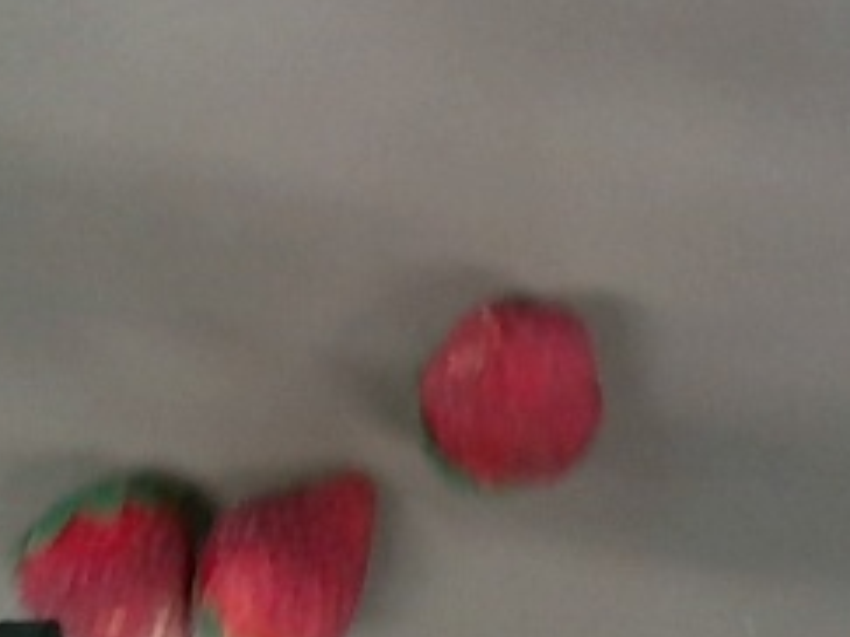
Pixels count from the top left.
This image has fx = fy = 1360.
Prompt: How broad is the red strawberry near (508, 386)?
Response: The red strawberry near (508, 386) has a width of 3.1 centimeters.

